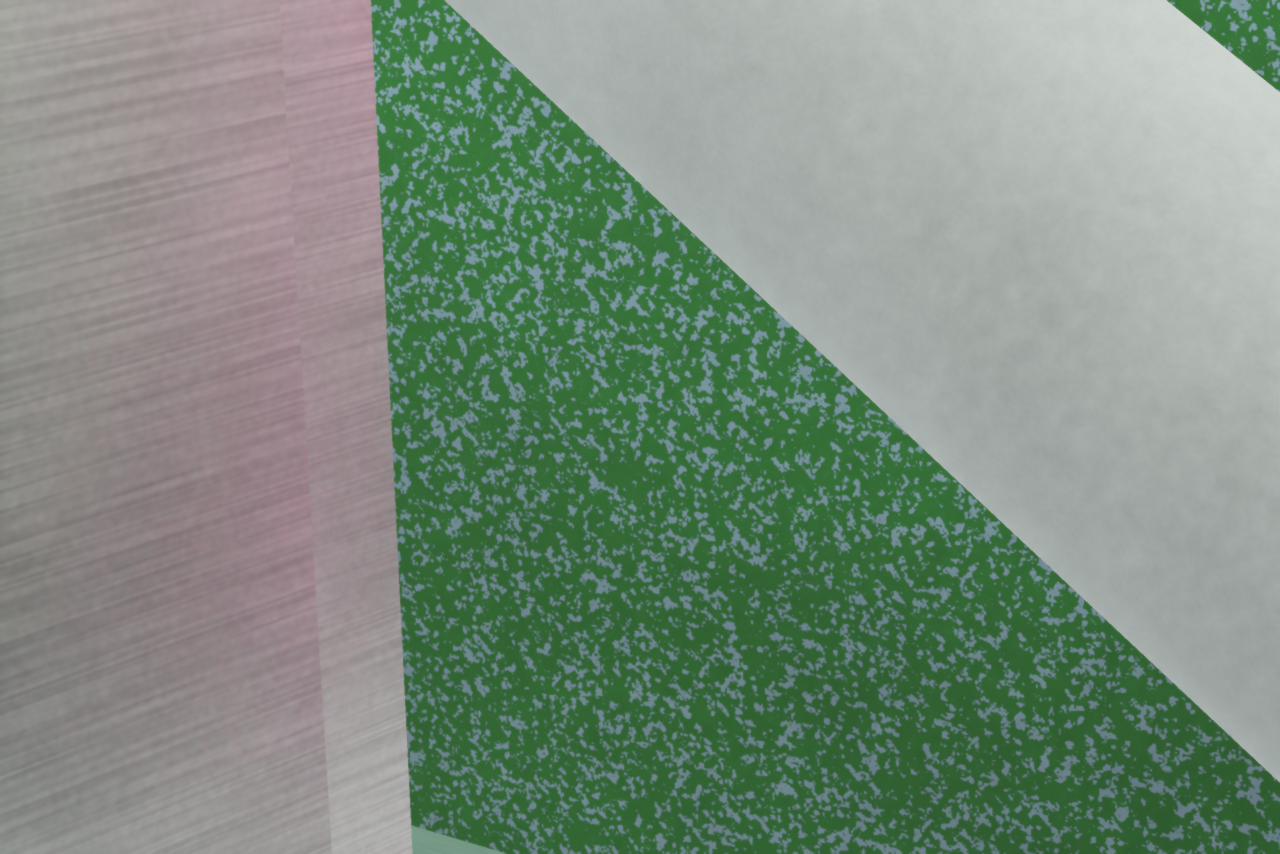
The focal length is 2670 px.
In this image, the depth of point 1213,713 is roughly 0.32 m.
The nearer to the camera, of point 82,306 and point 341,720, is point 82,306.
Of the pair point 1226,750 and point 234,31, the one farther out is point 1226,750.
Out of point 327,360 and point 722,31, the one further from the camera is point 722,31.
